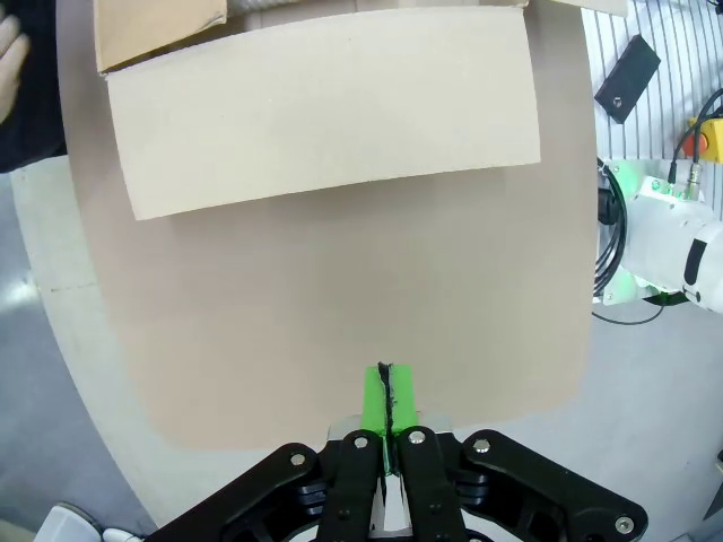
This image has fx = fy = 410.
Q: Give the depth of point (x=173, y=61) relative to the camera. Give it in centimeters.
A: Approx. 26.1 cm
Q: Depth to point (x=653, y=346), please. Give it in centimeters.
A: Approx. 135.2 cm
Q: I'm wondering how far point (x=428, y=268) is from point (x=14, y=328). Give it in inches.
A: Approx. 76.8 in
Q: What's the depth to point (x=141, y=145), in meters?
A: Approx. 0.282 m
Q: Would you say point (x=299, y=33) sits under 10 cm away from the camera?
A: No
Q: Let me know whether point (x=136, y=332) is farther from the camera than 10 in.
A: Yes
